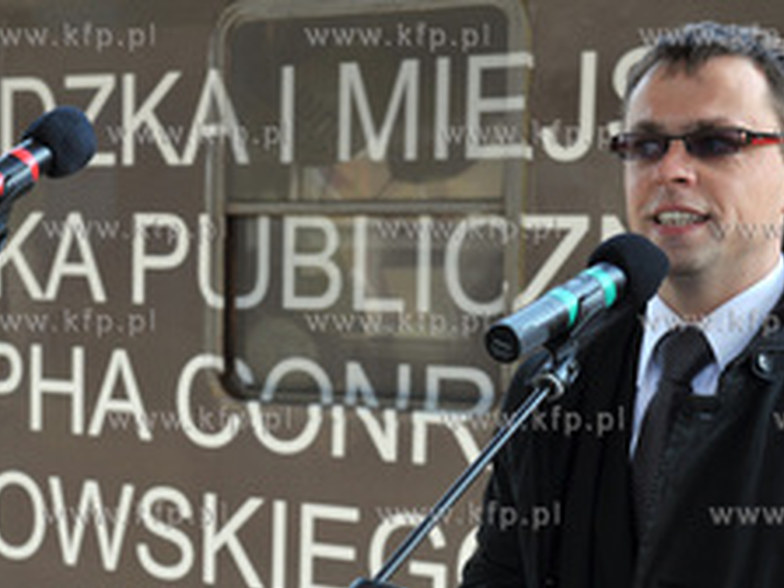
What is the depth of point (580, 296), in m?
1.68
